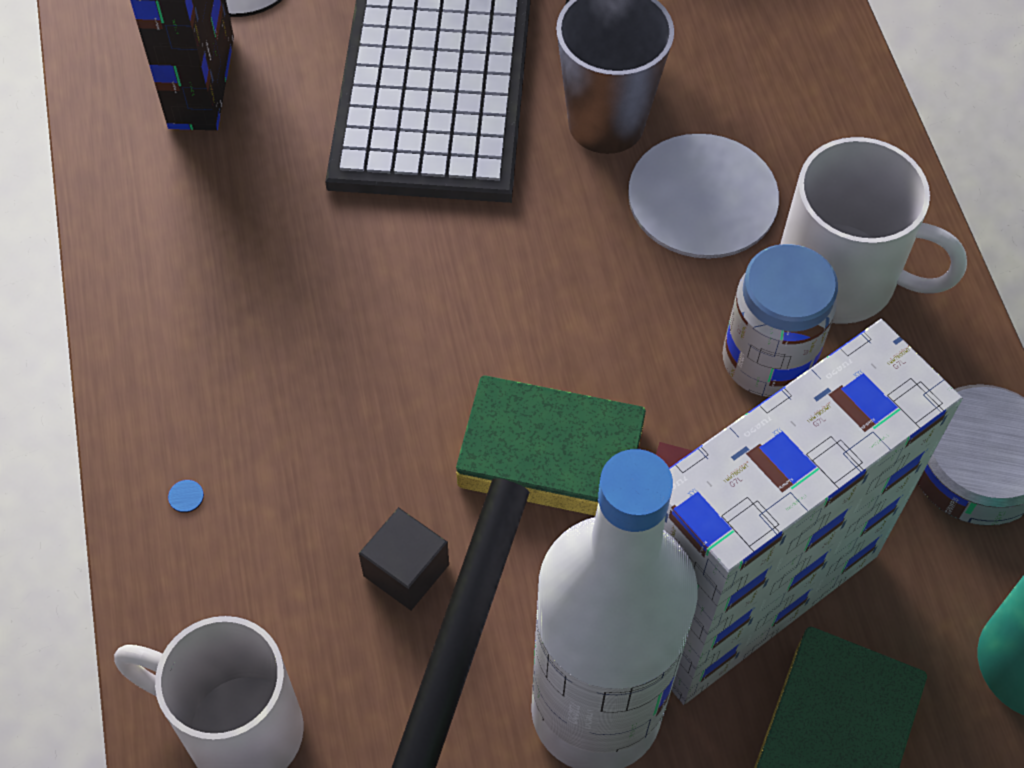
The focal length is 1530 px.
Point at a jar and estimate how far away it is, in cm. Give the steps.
Pixel: (779, 318)
Endpoints: (734, 305), (826, 335)
Apparent size = √((826 - 734)² + (335 - 305)²) = 97 px
True size ≈ 5.9 cm
Depth = focal length × true size / apparent size = 1530 × 5.9 / 97 = 93.1 cm
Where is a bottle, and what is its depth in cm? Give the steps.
Pixel: (612, 621)
Endpoints: (538, 604), (693, 614)
Apparent size = √((693 - 538)² + (614 - 604)²) = 155 px
True size ≈ 7.3 cm
Depth = focal length × true size / apparent size = 1530 × 7.3 / 155 = 72.1 cm
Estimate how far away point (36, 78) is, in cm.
228.8
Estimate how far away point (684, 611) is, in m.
0.72
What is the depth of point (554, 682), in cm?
77.6
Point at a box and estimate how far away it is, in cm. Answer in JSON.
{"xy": [801, 494], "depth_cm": 73.9}
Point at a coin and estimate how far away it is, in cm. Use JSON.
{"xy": [185, 496], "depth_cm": 95.7}
